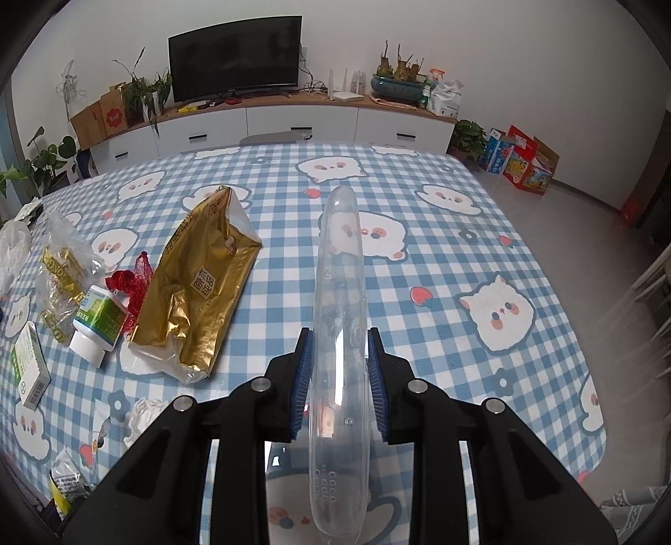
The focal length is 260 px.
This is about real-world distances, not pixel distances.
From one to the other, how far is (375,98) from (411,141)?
321 mm

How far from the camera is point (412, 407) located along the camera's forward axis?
7.2cm

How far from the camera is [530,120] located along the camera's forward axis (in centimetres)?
137.7

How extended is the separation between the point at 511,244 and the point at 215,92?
150.9cm

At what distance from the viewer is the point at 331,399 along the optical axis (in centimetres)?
11.4

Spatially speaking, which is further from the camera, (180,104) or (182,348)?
(180,104)

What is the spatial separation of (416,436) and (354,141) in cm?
143.1

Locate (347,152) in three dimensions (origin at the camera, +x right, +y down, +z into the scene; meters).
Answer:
(0.010, -0.214, 0.427)

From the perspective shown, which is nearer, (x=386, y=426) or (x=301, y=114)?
(x=386, y=426)

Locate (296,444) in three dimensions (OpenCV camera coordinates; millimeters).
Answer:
(-32, 119, 149)

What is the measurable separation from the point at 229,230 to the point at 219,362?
119 millimetres

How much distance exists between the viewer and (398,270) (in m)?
0.261

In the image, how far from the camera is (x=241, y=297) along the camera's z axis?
0.221m

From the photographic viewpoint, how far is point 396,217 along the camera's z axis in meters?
0.316

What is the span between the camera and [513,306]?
0.244 m

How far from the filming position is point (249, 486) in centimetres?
4.0

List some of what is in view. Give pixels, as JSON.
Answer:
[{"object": "long clear plastic case", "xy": [340, 336]}]

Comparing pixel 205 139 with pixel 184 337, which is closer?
pixel 184 337
